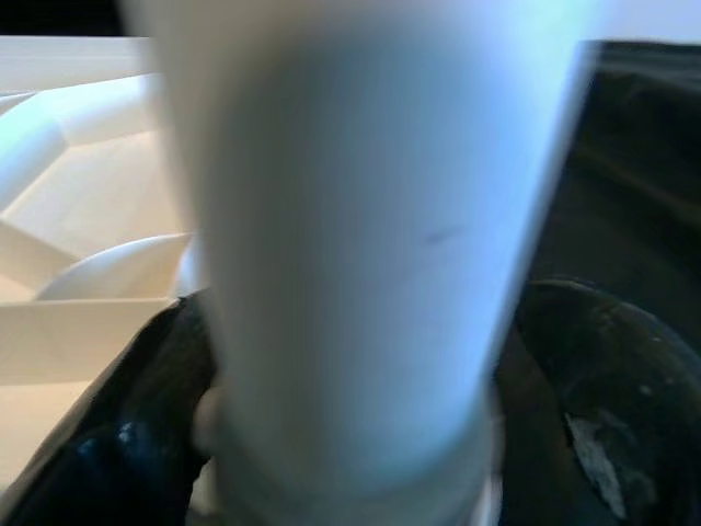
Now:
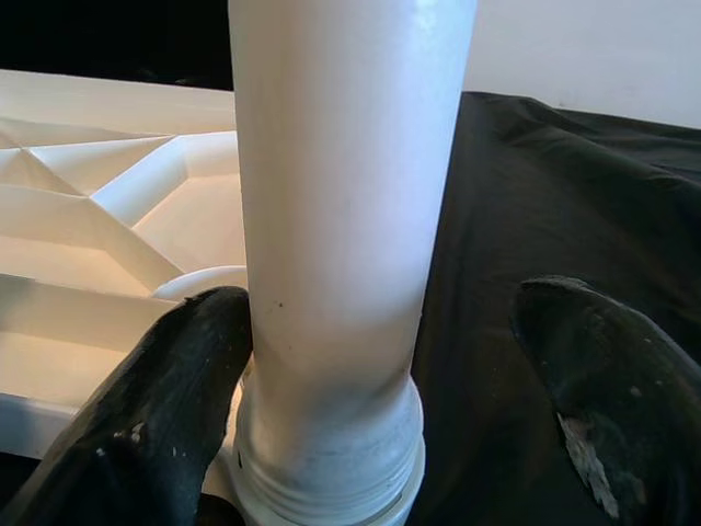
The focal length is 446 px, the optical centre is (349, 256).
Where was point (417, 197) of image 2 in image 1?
moved
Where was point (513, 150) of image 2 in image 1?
hidden
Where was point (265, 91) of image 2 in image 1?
moved
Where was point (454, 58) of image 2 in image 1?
moved
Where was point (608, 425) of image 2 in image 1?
on the gripper
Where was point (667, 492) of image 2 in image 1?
on the gripper
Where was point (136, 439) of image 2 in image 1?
on the gripper
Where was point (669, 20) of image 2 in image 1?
out of view
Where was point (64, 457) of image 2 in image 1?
on the gripper
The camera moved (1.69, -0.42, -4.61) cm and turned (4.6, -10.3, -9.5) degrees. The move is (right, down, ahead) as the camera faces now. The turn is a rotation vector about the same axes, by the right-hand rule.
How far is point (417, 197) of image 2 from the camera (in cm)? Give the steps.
Same point in image 1: it moved, so can't triangulate
Depth by eye ≈ 7.1 cm
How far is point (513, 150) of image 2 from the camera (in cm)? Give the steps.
Same point in image 1: hidden, so can't triangulate
Depth by eye ≈ 38.3 cm
